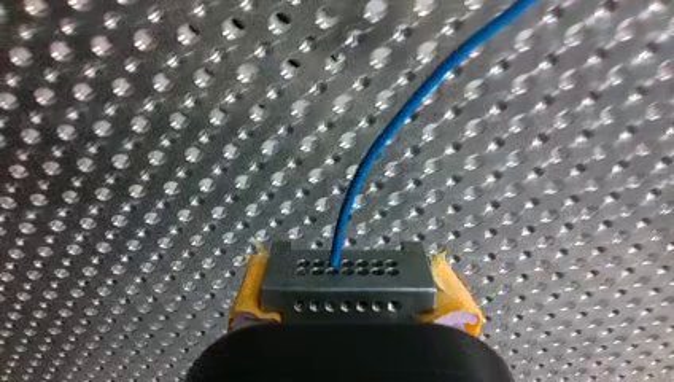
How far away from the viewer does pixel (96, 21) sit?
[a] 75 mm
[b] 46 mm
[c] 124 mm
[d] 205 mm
[d]
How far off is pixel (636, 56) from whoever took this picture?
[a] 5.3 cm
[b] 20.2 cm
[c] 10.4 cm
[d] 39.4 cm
[b]
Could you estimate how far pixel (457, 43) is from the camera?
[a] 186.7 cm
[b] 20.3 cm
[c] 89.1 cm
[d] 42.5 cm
[b]
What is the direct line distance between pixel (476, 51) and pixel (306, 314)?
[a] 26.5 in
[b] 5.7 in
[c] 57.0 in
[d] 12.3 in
[b]
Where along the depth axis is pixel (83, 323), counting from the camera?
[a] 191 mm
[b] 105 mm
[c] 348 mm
[c]
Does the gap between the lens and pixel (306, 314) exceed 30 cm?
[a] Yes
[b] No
[b]
